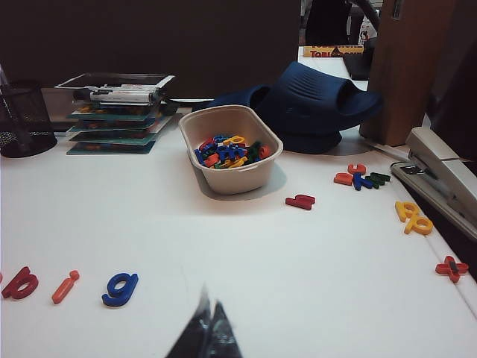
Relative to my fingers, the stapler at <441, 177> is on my right.
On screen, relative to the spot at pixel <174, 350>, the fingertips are higher.
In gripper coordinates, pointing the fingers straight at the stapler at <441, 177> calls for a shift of 22.7 centimeters right and 11.8 centimeters down.
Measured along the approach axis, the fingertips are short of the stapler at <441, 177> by 27.0 centimeters.
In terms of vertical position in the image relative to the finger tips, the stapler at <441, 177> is further up.
